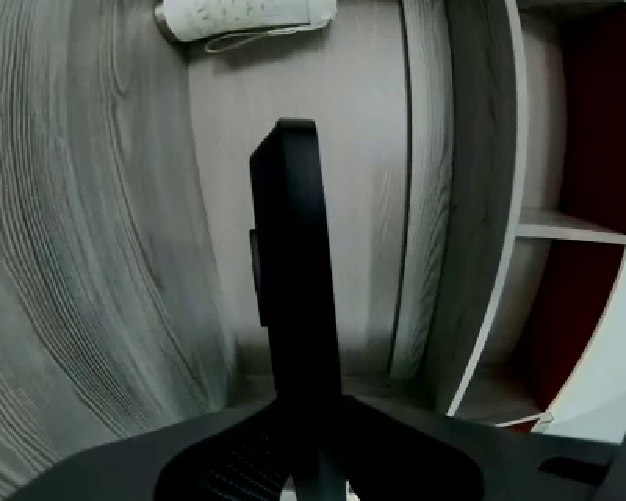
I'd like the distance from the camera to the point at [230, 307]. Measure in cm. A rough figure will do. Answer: ~37 centimetres.
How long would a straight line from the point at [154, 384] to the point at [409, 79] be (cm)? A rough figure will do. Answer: ~44 centimetres.
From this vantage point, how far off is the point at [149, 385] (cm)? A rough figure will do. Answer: ~18 centimetres.
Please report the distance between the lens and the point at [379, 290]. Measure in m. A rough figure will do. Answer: ~0.34 metres.
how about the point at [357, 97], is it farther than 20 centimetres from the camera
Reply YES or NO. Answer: YES.
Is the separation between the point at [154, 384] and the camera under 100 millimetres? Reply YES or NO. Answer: NO.
